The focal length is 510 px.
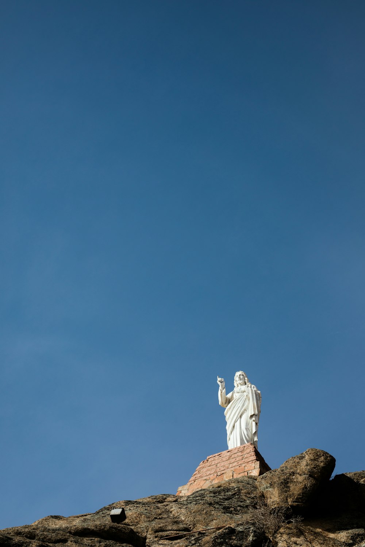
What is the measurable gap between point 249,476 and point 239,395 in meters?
5.06

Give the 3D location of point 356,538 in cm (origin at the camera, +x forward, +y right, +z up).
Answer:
(881, 302, -460)

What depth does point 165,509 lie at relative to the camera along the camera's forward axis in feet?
35.6

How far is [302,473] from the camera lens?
995 centimetres

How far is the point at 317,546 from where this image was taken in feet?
28.2

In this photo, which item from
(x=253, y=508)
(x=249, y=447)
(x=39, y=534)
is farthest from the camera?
(x=249, y=447)

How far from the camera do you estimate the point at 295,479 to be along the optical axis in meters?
9.91

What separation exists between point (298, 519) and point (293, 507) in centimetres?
25

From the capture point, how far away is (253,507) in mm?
10172

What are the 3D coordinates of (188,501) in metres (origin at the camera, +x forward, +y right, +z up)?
(11.02, 0.14, -4.95)

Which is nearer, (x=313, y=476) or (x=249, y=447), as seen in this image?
(x=313, y=476)

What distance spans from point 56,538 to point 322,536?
4.58 metres

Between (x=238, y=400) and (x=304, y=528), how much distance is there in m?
7.94

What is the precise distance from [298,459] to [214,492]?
6.84 ft

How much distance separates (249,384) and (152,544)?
348 inches

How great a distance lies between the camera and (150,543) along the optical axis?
928 centimetres

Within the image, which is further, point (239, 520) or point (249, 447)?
point (249, 447)

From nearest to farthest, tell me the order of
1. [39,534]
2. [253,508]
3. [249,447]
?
[39,534]
[253,508]
[249,447]

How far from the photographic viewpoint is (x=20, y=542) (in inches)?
301

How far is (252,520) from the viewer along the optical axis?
9.30 metres

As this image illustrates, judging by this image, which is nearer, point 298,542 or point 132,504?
point 298,542

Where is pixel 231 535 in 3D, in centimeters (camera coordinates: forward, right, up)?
(873, 85, -451)

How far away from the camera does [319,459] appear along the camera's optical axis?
10.1 m
